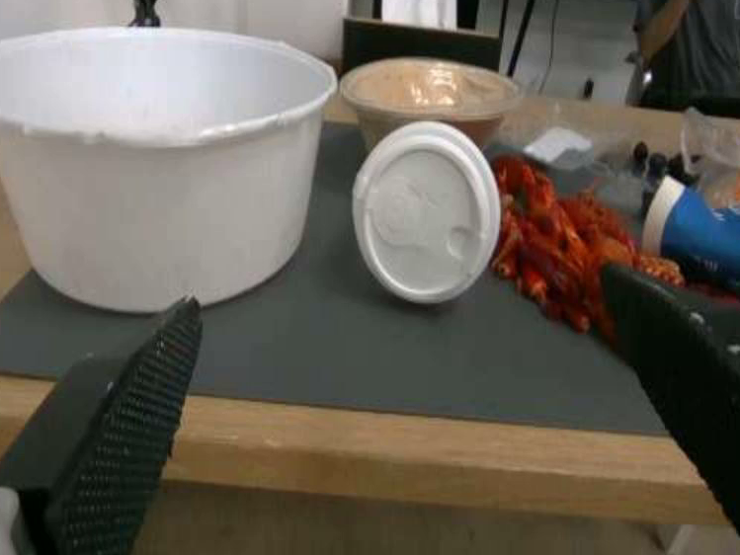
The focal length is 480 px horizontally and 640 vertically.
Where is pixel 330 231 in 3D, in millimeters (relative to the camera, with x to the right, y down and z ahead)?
(-33, -28, 391)

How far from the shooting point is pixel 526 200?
0.40 meters

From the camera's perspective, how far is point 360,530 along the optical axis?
1.11 m

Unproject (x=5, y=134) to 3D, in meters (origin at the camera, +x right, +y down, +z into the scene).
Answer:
(-0.192, -0.056, 0.243)

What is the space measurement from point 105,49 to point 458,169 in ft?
1.07

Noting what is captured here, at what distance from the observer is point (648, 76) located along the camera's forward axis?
6.296ft

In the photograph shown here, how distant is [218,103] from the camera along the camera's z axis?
1.430ft

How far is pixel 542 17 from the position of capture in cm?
263.3

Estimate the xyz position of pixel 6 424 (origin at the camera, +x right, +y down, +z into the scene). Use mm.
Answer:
(-178, 54, 230)

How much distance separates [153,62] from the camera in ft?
1.41

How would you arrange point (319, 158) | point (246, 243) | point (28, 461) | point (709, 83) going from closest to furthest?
point (28, 461), point (246, 243), point (319, 158), point (709, 83)

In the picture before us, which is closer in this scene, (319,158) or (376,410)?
(376,410)

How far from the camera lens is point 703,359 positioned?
0.09 m

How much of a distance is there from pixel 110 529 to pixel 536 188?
0.39 meters

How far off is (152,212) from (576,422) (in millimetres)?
245

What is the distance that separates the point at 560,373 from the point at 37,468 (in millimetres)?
275

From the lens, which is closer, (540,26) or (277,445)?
(277,445)

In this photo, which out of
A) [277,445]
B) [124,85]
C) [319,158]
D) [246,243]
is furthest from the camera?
[319,158]

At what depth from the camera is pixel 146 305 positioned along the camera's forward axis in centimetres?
28.5

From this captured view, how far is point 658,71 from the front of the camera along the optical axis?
1.89 meters

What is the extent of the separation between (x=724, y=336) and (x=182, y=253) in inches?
10.01

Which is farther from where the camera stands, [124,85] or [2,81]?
[124,85]

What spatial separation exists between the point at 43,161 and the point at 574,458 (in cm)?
29.6
